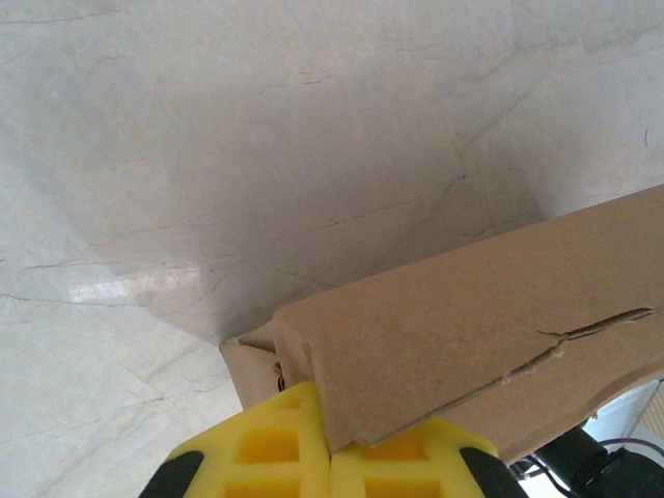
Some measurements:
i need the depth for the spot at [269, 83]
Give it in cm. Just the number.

19.1

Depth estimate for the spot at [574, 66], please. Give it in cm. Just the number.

27.1

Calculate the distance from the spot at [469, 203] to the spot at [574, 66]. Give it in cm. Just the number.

11.4

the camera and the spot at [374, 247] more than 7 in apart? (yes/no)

yes

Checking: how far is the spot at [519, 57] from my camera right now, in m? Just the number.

0.248

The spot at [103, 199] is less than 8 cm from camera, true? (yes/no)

no

